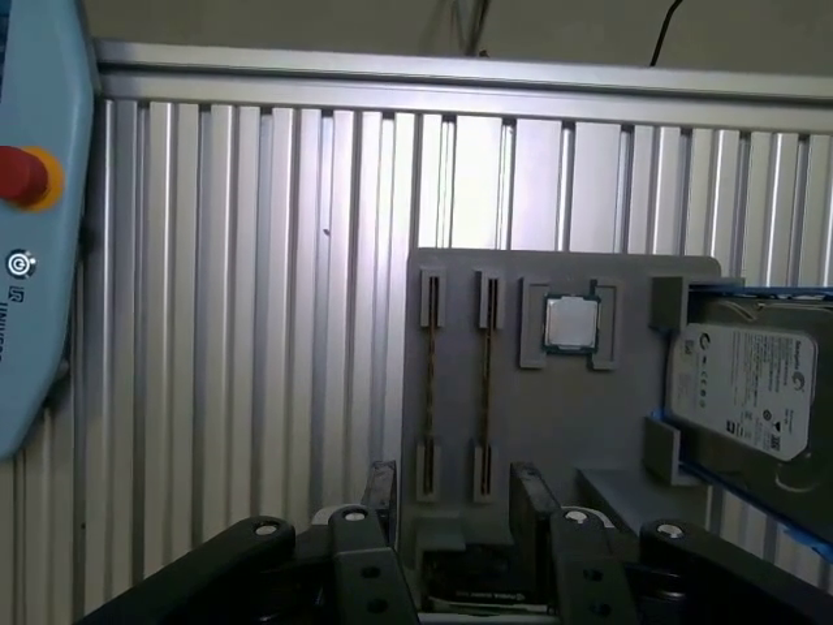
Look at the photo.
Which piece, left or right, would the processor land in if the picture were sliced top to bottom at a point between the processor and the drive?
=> left
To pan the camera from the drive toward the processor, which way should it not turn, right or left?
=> right
